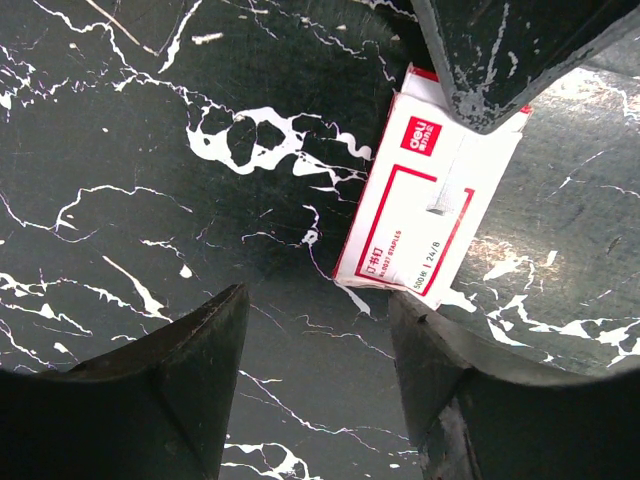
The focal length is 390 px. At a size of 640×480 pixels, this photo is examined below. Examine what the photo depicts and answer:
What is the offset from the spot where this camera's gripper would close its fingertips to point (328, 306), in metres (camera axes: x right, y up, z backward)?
(0.005, -0.006, -0.011)

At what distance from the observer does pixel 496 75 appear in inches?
3.60

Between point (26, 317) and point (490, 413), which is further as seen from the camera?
point (26, 317)

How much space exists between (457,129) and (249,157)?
2.85 inches

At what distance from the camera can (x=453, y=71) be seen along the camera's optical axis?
3.78 inches

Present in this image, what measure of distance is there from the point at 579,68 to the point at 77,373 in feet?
0.49

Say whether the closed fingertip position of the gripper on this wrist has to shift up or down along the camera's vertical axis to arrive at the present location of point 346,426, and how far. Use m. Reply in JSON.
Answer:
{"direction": "down", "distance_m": 0.066}

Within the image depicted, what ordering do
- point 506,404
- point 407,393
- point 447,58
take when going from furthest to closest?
point 407,393
point 447,58
point 506,404

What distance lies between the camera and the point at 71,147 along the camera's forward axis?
15.5 cm

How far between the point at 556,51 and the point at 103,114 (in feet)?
0.49

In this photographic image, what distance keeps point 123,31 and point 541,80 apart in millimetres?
134

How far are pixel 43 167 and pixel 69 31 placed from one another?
0.183 feet

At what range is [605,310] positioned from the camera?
5.51 inches

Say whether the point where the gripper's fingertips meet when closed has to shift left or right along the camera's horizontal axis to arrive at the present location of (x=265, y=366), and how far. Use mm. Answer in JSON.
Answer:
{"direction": "left", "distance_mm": 24}

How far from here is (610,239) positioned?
131 mm

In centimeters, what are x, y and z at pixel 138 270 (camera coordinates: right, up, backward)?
(-8.0, -1.2, -17.1)

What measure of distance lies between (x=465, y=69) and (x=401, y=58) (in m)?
0.03

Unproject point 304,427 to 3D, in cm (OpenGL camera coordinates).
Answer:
(-0.8, -8.8, -18.6)

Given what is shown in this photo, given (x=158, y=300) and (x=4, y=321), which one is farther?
(x=4, y=321)

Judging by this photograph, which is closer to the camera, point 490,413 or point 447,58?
point 490,413

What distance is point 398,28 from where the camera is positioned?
0.393ft

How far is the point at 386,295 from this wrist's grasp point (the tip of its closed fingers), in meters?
0.03

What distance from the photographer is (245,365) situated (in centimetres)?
17.9

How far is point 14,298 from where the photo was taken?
0.19 m

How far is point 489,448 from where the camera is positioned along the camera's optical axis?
0.06m

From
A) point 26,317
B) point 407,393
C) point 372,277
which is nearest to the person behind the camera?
point 407,393

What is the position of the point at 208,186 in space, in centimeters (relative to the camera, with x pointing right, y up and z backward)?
(-4.4, 2.2, -15.0)
